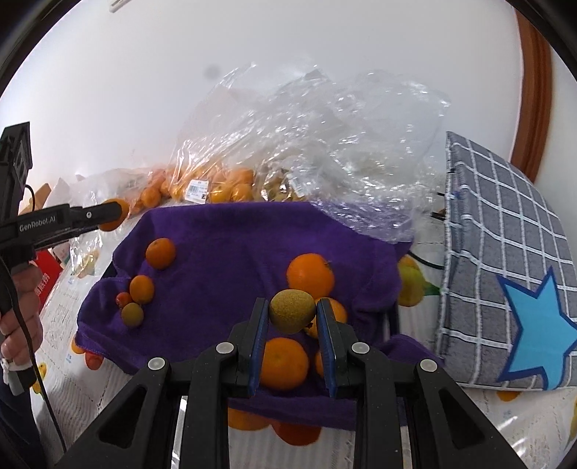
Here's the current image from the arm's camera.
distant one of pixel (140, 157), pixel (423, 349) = Pixel (140, 157).
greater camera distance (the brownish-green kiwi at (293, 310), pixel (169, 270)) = Pixel (169, 270).
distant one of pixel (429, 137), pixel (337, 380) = Pixel (429, 137).
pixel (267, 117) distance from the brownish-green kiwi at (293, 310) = 306 millimetres.
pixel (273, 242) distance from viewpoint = 261 millimetres.
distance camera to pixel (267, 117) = 318 millimetres.
